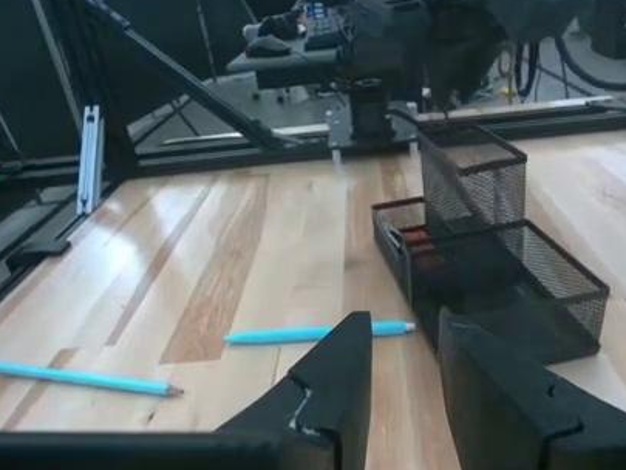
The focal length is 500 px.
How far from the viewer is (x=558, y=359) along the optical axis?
0.31 m

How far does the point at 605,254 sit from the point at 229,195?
16.95 inches

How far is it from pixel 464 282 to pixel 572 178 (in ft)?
0.86

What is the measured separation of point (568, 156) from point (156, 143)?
605 millimetres

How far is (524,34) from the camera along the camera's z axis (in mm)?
314

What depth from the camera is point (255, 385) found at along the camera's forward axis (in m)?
0.34

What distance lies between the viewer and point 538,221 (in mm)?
475

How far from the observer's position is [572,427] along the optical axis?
0.187ft

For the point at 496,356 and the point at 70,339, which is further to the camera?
the point at 70,339

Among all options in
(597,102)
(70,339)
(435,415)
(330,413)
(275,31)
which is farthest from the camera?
(275,31)

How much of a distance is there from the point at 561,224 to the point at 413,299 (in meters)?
0.19

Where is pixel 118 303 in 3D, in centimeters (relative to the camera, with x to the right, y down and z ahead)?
(-16.9, 6.0, 45.5)

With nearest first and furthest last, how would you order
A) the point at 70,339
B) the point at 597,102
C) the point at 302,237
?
the point at 70,339 < the point at 302,237 < the point at 597,102

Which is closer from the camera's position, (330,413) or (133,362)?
(330,413)

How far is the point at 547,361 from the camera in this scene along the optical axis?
31.1cm

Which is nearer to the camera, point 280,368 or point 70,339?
point 280,368

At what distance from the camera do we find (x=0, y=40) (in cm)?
282.4

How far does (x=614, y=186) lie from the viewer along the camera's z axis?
0.52 m

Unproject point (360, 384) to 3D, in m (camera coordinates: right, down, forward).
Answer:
(0.008, 0.023, 0.077)

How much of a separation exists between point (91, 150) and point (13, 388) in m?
0.39

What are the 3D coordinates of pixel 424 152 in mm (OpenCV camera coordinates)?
(97, -72, 431)

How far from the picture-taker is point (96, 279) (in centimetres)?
50.1

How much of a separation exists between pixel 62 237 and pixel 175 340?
0.880 feet
